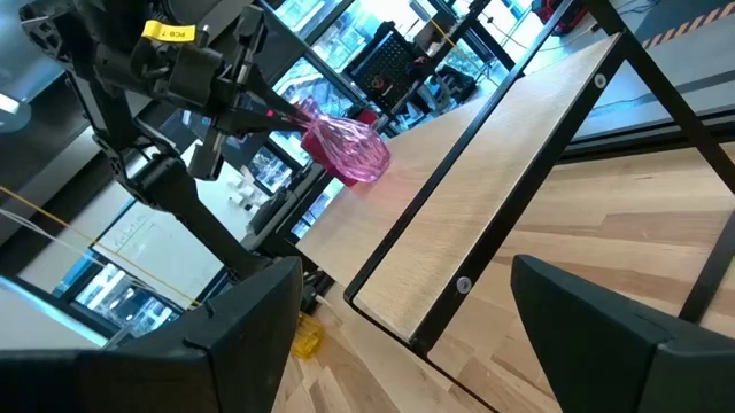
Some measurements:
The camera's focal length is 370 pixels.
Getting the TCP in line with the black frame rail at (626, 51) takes 5.3 inches to the right and 2.6 inches up.
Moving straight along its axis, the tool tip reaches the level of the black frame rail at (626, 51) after 5.4 inches.
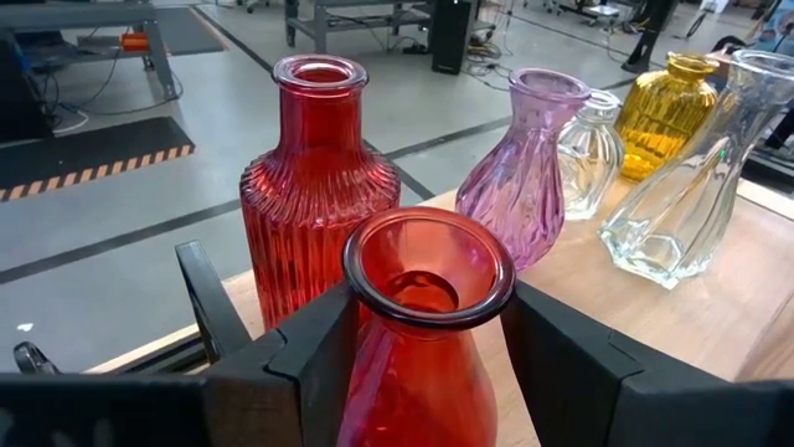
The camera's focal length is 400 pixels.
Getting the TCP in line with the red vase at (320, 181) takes 1.4 inches to the left and 0.9 inches up.
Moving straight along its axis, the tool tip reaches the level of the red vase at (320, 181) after 1.3 inches.
